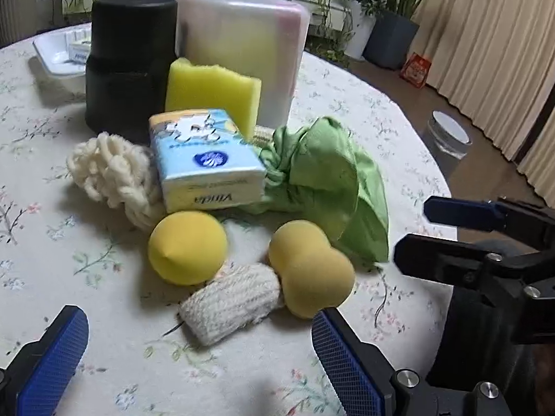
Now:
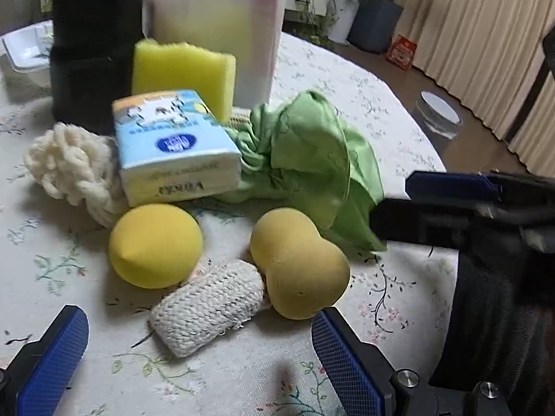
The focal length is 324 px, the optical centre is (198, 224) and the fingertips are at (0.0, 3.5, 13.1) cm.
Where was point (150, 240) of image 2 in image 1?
[186, 243]
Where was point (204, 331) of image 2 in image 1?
[228, 322]
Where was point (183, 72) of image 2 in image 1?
[214, 92]
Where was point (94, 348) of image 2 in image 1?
[128, 335]
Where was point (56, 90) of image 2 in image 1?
[91, 98]
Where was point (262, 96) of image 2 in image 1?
[282, 116]
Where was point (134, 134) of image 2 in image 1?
[173, 148]
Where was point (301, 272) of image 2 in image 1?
[313, 276]
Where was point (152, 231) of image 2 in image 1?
[187, 235]
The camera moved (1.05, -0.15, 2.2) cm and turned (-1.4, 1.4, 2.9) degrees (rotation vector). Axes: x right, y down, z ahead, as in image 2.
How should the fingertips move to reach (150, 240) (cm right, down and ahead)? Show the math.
Same point in image 1: (186, 243)
Lens distortion: small
Without the rotation = (186, 243) rotated by (1.4, -1.4, -2.9) degrees = (179, 236)
Disparity in x = 179 − 150 = 29 px
Pixels from centre = 179 − 198 = -19 px
Depth = (focal length × move right − pixels from centre × move ahead) / disparity = (324 × 1.05 − (-19) × 2.2) / 29 = (340.2 − (-41.8)) / 29 = 382 / 29 = 13.2 cm
Right of the camera = (x − centre x) × depth / focal length = (150 − 198) × 13.2 / 324 = -2.0 cm
Down from the camera = (y − centre y) × depth / focal length = (240 − 224) × 13.2 / 324 = 0.7 cm
Offset = (right, down, depth) − fingertips = (-2.0, 0.7, 13.2) − (0.0, 3.5, 13.1) = (-2.0, -2.8, 0.1) cm
Would closing now pinch that exact spot? no
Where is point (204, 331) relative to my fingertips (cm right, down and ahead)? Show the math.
Same point in image 1: (228, 322)
Lens distortion: small
Without the rotation = (228, 322) rotated by (1.4, -1.4, -2.9) degrees = (225, 312)
Disparity in x = 225 − 204 = 21 px
Pixels from centre = 225 − 198 = 27 px
Depth = (focal length × move right − pixels from centre × move ahead) / disparity = (324 × 1.05 − 27 × 2.2) / 21 = (340.2 − 59.4) / 21 = 280.8 / 21 = 13.4 cm
Right of the camera ≈ 0.3 cm
Down from the camera ≈ 4.6 cm
Offset = (right, down, depth) − fingertips = (0.3, 4.6, 13.4) − (0.0, 3.5, 13.1) = (0.3, 1.1, 0.3) cm
Would closing now pinch that exact spot? maybe
